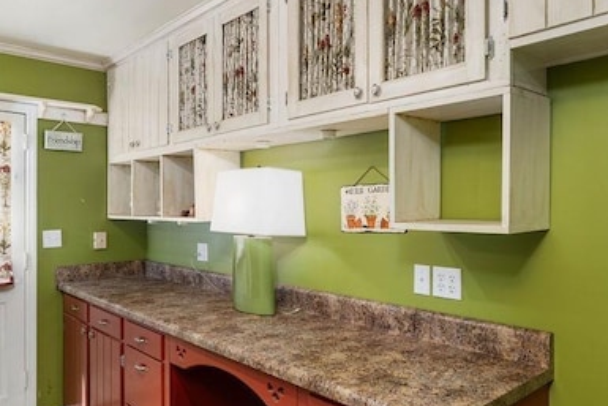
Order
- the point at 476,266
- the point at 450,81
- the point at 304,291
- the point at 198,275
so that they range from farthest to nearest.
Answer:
the point at 198,275 > the point at 304,291 > the point at 476,266 > the point at 450,81

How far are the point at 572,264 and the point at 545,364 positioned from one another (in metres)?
0.33

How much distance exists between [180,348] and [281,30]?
4.64ft

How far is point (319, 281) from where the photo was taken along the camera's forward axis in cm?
233

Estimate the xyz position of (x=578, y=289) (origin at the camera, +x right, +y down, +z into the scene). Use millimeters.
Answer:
(845, 268, 1539)

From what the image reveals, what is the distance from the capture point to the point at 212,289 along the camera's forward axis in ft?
9.58

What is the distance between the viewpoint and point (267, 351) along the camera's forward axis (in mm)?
1722

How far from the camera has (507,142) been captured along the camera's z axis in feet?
4.65

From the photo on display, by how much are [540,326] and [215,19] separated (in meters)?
1.96

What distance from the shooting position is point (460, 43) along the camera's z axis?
59.3 inches

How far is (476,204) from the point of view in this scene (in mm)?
1785

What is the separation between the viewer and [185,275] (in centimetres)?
317

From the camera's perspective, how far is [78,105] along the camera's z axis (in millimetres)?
3292

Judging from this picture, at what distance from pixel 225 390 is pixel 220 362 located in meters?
0.56

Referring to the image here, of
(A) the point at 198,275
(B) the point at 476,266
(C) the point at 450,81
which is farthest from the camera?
(A) the point at 198,275

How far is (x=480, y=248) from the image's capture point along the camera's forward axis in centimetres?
177

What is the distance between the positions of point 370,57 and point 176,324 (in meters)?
1.35

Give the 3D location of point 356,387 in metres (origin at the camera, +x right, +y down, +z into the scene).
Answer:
(0.14, 0.52, 1.37)

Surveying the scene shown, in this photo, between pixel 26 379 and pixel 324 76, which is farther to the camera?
pixel 26 379

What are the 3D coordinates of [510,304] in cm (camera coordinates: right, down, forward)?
(70, 34, 168)

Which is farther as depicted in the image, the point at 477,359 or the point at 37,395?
the point at 37,395

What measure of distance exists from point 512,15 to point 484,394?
1040mm

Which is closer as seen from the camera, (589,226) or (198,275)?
(589,226)
